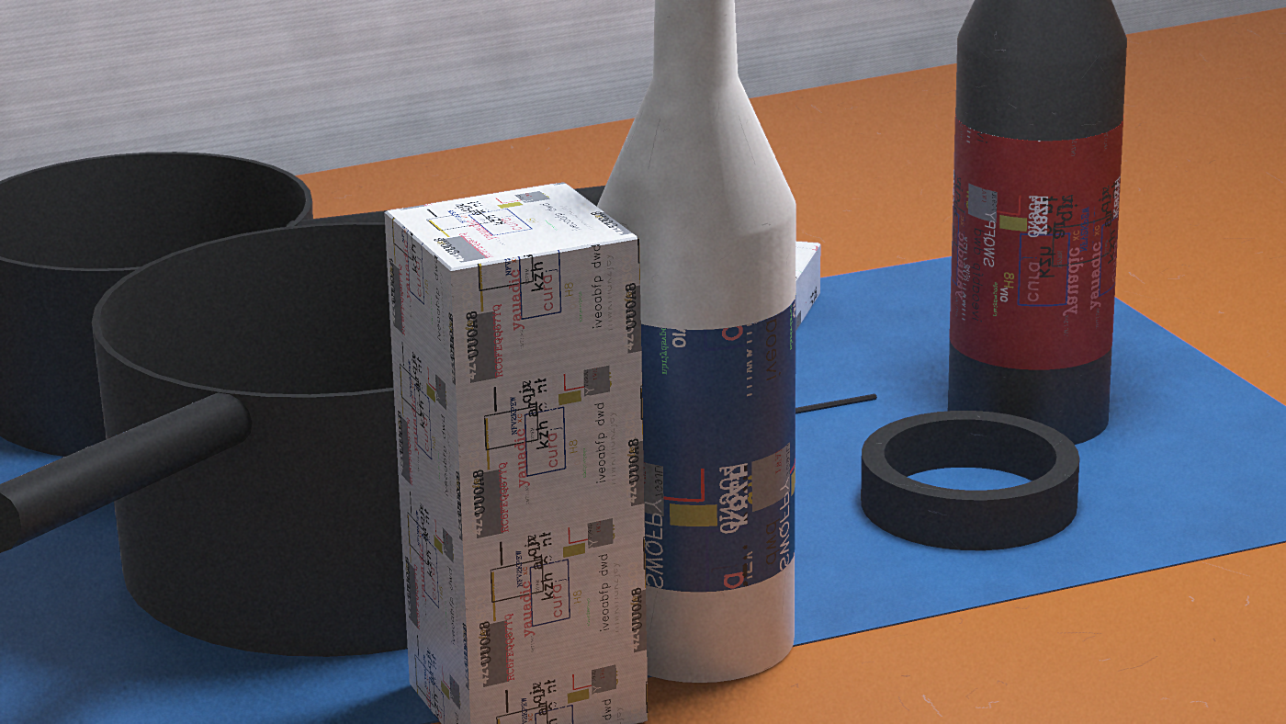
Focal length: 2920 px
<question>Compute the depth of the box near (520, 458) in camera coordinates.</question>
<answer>41.6 in</answer>
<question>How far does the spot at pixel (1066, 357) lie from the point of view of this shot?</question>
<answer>52.6 in</answer>
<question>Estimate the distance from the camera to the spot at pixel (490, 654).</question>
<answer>42.6 in</answer>
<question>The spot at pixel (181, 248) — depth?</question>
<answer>58.6 in</answer>
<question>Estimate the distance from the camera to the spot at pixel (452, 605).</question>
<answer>42.7 in</answer>
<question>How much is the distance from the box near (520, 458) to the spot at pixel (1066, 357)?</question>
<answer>14.5 in</answer>
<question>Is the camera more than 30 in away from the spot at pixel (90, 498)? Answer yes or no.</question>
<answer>yes</answer>
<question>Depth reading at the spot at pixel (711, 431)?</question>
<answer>43.7 in</answer>
